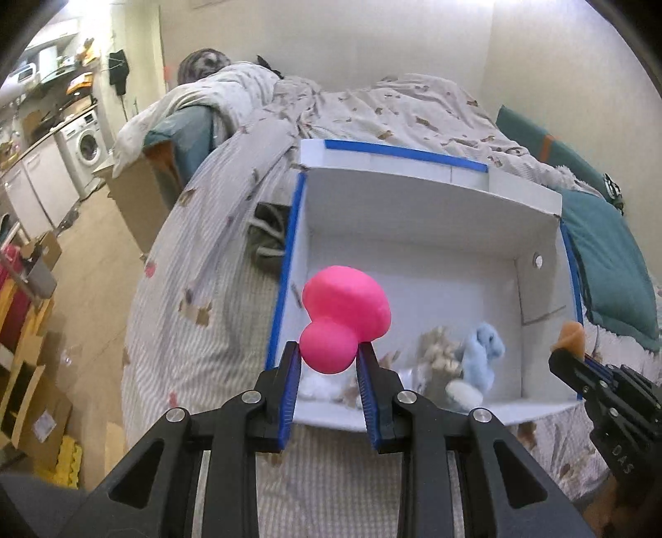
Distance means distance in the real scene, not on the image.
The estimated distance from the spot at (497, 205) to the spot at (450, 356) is 180mm.
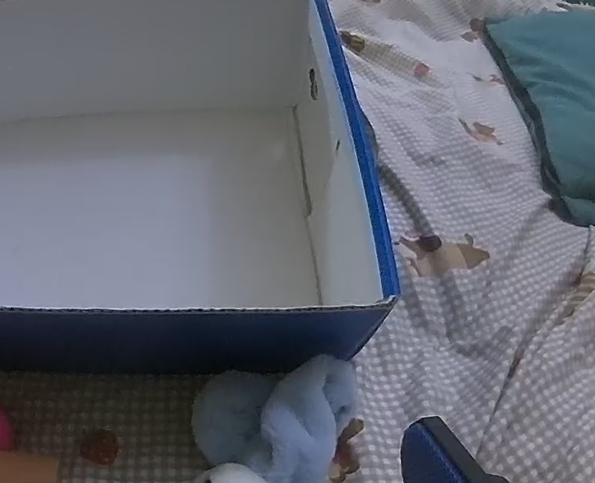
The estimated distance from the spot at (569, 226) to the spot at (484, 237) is 95mm.
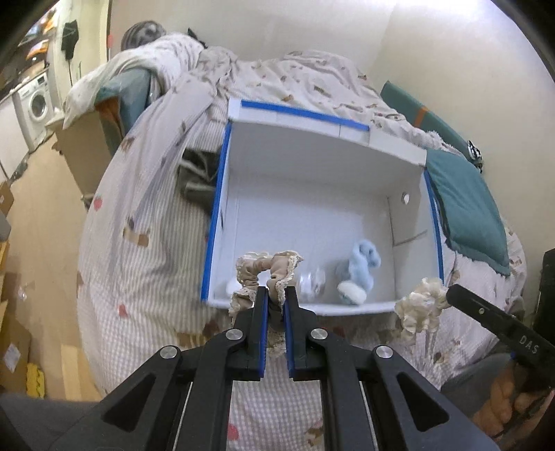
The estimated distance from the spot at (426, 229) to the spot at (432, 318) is 208mm.
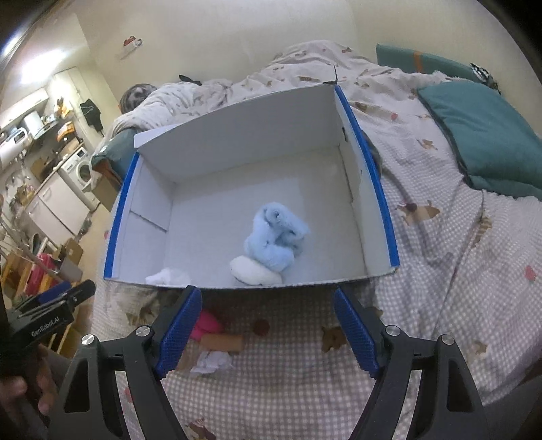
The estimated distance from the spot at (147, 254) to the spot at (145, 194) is 103mm.
